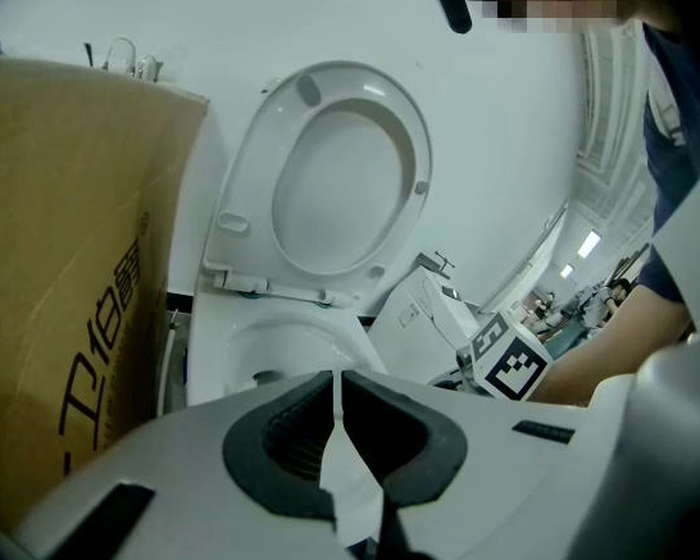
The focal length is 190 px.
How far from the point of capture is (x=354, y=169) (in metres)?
0.289

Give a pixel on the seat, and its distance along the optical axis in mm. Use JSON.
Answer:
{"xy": [345, 183], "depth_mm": 297}

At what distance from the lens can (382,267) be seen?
0.427 m

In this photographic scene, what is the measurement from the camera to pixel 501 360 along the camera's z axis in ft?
0.503

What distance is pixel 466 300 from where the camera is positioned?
187.2 centimetres

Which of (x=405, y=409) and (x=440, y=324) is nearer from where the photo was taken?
(x=405, y=409)

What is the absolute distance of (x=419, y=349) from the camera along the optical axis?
786 mm

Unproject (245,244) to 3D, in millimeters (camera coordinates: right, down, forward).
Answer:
(-152, -53, 256)

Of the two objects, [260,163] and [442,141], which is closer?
[260,163]

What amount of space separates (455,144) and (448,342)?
29.65 inches

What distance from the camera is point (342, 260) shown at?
38.2cm

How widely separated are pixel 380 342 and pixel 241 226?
0.883 metres

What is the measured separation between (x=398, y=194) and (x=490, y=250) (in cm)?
142.9

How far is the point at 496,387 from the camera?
15.2cm

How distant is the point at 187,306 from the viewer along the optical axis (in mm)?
545

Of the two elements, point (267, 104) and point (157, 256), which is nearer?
point (267, 104)

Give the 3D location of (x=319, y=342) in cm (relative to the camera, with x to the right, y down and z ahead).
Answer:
(-7.0, 14.9, 44.2)

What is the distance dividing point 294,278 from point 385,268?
0.203m
